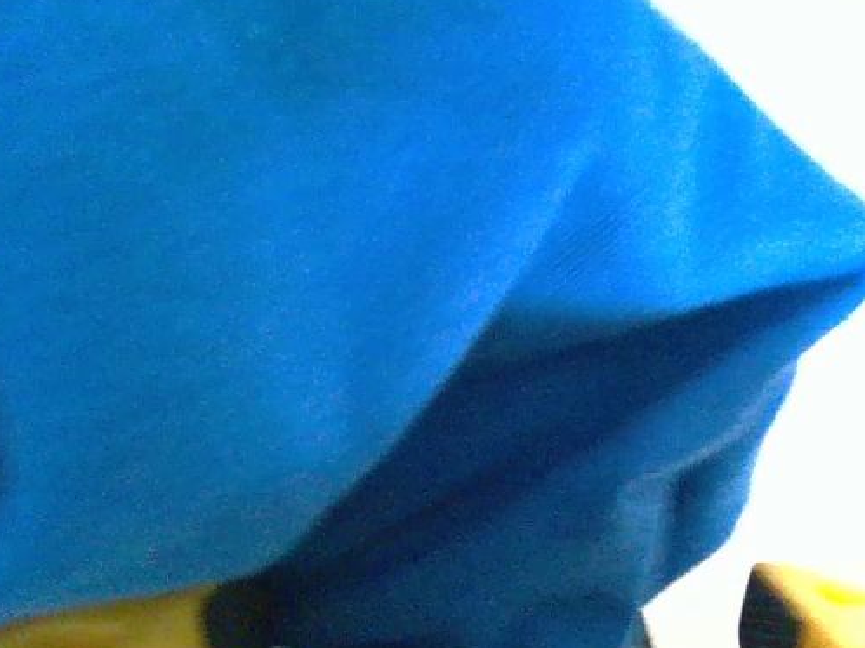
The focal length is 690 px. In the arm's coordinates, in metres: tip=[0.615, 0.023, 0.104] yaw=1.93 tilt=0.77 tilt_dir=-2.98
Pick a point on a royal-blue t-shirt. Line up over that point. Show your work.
Royal-blue t-shirt: at (297, 183)
Going straight down, the gripper lands at: (499, 593)
Error right in the image ≈ -0.026 m
Error up in the image ≈ 0.035 m
Image right, in the arm's axes = (cos(yaw), sin(yaw)) = (cos(1.93), sin(1.93)) = (-0.352, 0.936)
Image up, in the arm's axes = (-sin(yaw), cos(yaw)) = (-0.936, -0.352)
Move = error right × image right + error up × image up = -0.026 × (-0.352, 0.936) + 0.035 × (-0.936, -0.352) = (-0.024, -0.037) m
Goal = tip + move = (0.615, 0.023) + (-0.024, -0.037) = (0.591, -0.014) m
Length of the move = √((-0.024)² + (-0.037)²) = 0.044 m
Lined up before the move (within 0.02 m)? 0.044 ≥ 0.02, so no
